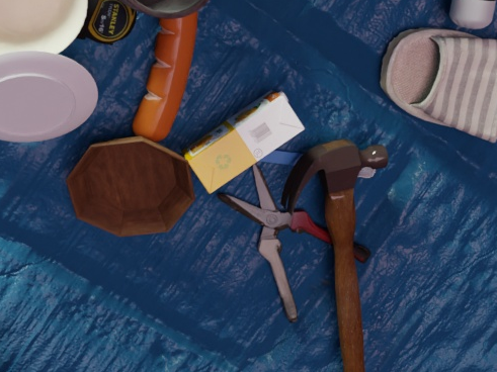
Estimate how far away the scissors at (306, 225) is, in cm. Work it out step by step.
Edge pixels: (218, 193), (369, 254)
Real size across the view ≈ 17.9 cm
Size in the image = √((369 - 218)² + (254 - 193)²) = 163 px
Focal length ≈ 930 px
Distance from the camera = focal length × real size / size in the image = 930 × 17.9 / 163 = 102.1 cm
